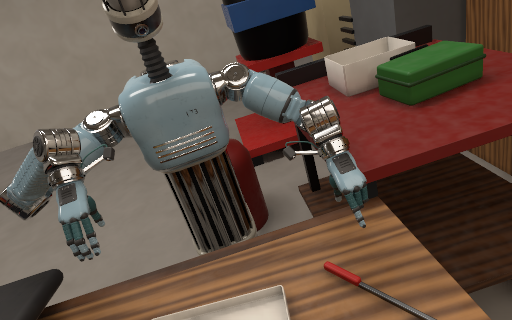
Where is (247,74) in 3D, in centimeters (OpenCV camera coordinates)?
(-2.6, -26.2, 106.1)

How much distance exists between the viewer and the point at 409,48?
4.398 feet

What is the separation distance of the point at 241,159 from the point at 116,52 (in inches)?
186.40

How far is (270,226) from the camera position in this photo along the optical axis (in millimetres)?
2364

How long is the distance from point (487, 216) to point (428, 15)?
1312 millimetres

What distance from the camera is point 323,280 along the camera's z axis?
0.75 meters

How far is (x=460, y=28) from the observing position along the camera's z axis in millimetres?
2176

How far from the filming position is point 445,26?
2155 mm

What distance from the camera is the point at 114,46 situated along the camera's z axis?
5.85 meters

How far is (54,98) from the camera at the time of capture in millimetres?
6044

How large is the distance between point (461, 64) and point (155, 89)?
98.8 centimetres

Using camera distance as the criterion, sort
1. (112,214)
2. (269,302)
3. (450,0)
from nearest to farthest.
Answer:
1. (269,302)
2. (450,0)
3. (112,214)

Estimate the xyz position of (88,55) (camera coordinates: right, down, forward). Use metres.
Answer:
(-2.827, -1.764, 5.841)

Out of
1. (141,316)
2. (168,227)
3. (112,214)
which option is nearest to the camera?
(141,316)

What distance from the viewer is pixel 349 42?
2818 mm

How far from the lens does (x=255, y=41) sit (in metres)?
2.86

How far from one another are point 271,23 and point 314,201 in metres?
1.62

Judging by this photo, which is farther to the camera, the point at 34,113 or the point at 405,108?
the point at 34,113

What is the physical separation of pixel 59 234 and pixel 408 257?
10.299 feet

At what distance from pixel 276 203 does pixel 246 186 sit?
17.82 inches

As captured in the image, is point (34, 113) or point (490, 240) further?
point (34, 113)

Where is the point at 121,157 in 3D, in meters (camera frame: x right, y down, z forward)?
(-1.681, -0.031, 4.325)

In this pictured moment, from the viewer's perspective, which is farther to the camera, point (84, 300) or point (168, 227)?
point (168, 227)
